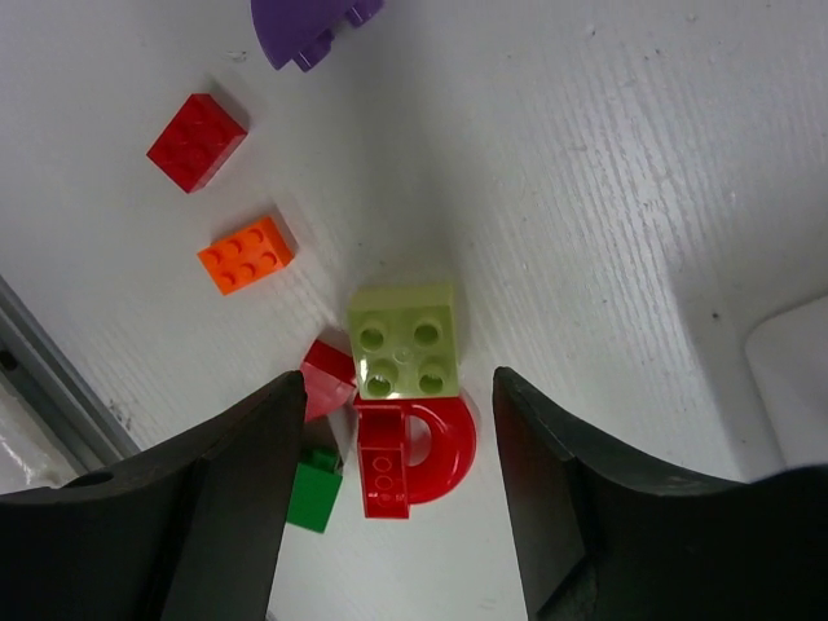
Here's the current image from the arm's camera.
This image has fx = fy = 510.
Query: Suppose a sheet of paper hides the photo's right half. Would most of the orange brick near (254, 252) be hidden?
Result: no
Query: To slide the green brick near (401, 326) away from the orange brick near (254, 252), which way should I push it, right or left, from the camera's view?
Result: right
